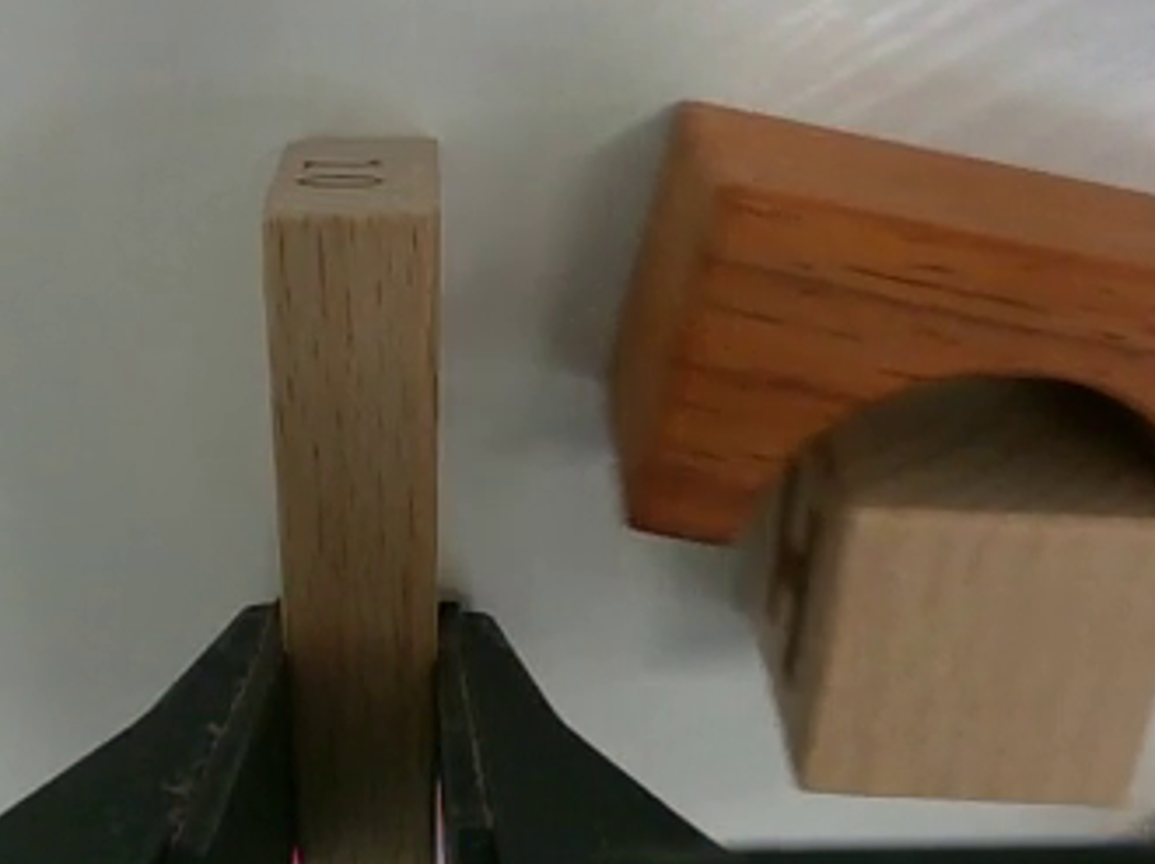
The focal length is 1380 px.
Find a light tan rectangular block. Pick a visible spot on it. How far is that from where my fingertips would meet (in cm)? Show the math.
Where the fingertips would meet: pixel (367, 634), depth ~ 14.9 cm
Light tan rectangular block: pixel (351, 232), depth ~ 10.9 cm
Ahead = object depth - fingertip depth = 10.9 - 14.9 = -4.0 cm
Right of the fingertips ~ 0.1 cm
Down from the fingertips ~ -3.7 cm
Straight-line distance = sqrt(ahead**2 + right**2 + down**2) = sqrt((-4.0)**2 + 0.1**2 + (-3.7)**2) = 5.4 cm
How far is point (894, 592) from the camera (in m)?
0.114
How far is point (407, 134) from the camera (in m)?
0.128
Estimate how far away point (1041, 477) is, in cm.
11.4
